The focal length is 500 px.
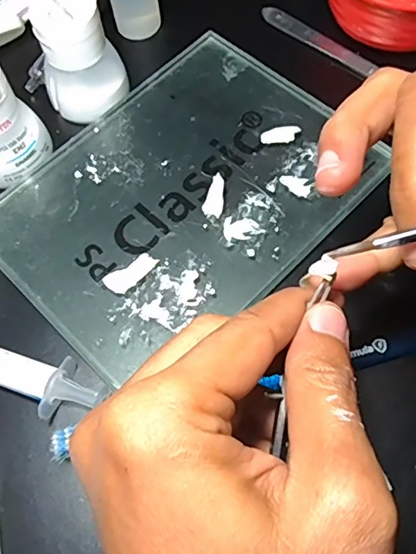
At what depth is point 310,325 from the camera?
15.9 cm

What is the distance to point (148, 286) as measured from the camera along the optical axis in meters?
0.255

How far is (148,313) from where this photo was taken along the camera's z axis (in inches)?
9.80

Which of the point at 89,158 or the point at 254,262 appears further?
the point at 89,158

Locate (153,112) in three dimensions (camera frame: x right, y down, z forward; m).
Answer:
(-0.033, -0.100, 0.306)

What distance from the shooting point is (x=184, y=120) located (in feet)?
1.002

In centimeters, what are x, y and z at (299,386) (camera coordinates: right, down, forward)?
(2.6, 3.2, 14.5)

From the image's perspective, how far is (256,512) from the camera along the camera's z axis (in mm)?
116

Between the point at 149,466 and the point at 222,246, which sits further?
the point at 222,246

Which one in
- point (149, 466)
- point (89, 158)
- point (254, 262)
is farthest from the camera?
point (89, 158)

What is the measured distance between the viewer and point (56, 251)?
0.272 meters

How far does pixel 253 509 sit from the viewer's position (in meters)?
0.117

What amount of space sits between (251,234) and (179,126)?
88 mm

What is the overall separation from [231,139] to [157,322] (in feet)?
0.399

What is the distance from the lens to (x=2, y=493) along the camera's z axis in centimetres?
22.6

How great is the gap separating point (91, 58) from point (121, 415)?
228 mm

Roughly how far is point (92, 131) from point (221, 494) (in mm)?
242

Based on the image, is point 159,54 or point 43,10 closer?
point 43,10

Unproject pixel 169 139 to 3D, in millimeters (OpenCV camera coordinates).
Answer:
(-23, -82, 299)

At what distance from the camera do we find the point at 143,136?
297 millimetres

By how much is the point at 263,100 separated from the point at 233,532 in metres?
0.258

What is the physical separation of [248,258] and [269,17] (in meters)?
0.185

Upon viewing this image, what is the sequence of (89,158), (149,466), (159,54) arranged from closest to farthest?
(149,466) → (89,158) → (159,54)
